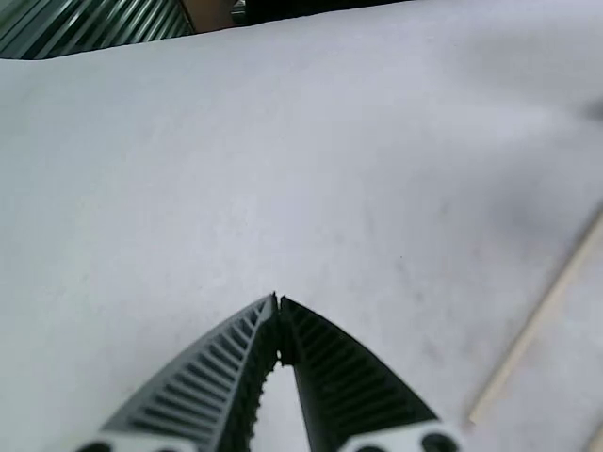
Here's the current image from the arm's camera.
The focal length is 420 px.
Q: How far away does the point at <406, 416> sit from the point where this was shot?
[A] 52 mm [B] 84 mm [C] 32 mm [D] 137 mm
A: B
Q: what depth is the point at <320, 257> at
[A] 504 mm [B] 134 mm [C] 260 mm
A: C
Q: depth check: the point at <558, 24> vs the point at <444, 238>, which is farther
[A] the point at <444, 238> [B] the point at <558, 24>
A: B
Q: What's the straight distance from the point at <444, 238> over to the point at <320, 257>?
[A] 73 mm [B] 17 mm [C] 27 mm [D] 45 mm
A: A
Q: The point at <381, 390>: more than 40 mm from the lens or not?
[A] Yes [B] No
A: A
